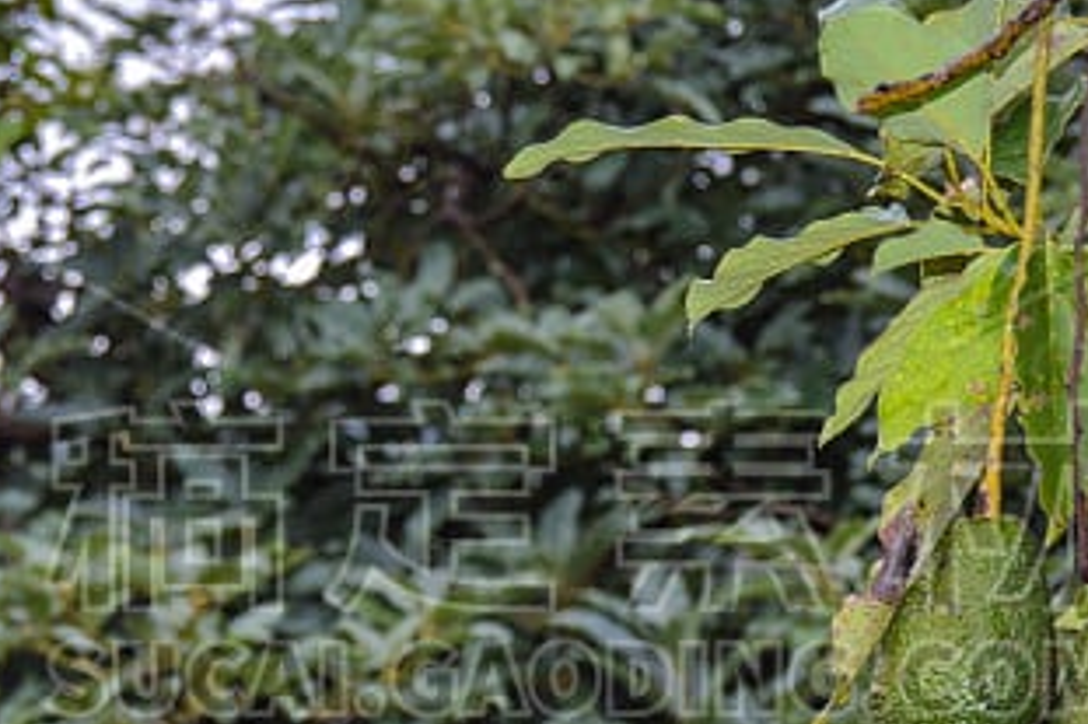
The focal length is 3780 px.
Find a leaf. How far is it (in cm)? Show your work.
Position in the image: (680, 141)
Edges: (505, 166), (879, 159)
Span in the image = √((879 - 505)² + (166 - 159)²) = 374 px
Actual span ≈ 14.0 cm
Distance from the camera = focal length · actual span / span in the image = 3780 · 14.0 / 374 = 141.5 cm
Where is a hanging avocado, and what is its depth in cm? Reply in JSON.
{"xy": [967, 655], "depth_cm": 141.1}
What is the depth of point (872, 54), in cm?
141.6
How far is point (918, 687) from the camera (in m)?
1.418
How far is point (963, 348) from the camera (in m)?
1.491
